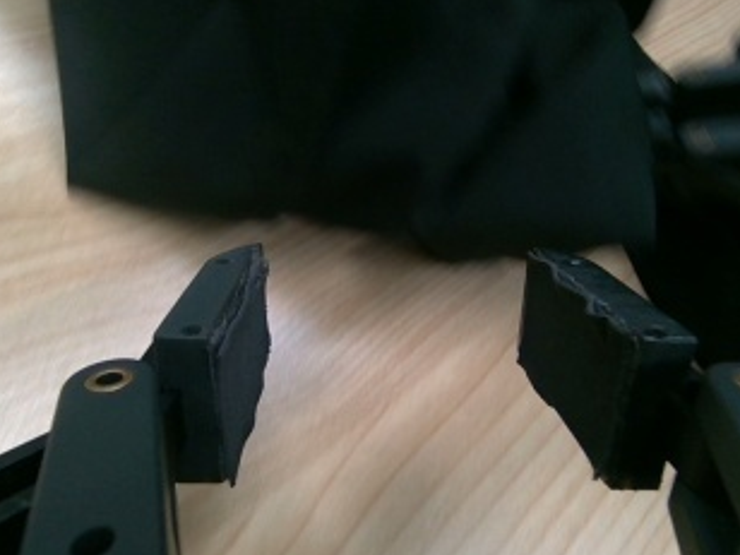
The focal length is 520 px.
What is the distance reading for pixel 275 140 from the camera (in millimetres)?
139

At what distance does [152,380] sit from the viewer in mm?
65

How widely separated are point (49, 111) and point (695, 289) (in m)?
0.23

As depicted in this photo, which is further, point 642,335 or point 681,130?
point 681,130

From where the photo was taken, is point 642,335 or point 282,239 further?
point 282,239

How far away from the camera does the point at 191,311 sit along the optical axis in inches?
2.86

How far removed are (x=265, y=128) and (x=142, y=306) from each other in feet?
0.18

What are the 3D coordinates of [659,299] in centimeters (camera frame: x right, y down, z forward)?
(11.0, 0.8, 20.4)

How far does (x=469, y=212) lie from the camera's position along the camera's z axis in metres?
0.15

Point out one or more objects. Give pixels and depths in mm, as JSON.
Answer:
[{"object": "cloth", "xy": [351, 114], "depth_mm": 136}]

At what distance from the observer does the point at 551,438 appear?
0.15 meters

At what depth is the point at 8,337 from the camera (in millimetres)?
110

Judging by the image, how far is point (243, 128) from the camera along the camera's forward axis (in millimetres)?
138

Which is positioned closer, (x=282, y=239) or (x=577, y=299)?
(x=577, y=299)

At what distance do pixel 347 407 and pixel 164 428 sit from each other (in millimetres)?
72

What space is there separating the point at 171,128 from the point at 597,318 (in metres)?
0.11

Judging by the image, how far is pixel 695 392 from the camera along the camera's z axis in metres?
0.07

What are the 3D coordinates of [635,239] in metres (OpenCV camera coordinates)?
(0.074, -0.011, 0.149)
